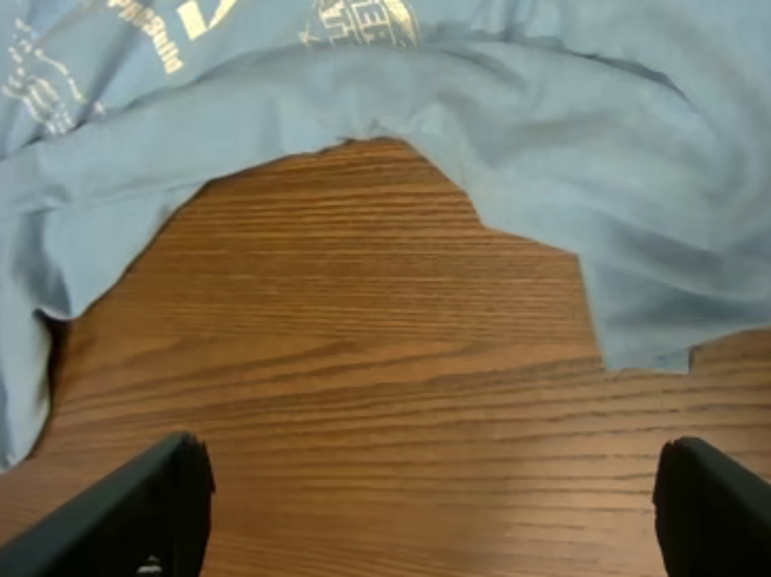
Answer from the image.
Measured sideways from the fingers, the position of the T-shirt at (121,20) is 17.3 centimeters to the left.
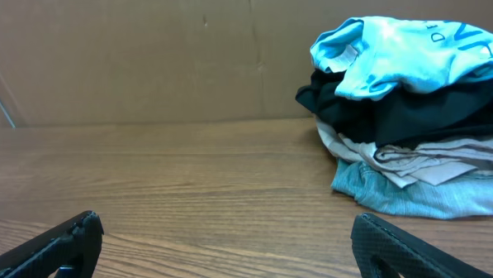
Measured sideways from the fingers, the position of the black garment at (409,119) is 19.7 centimeters to the right.
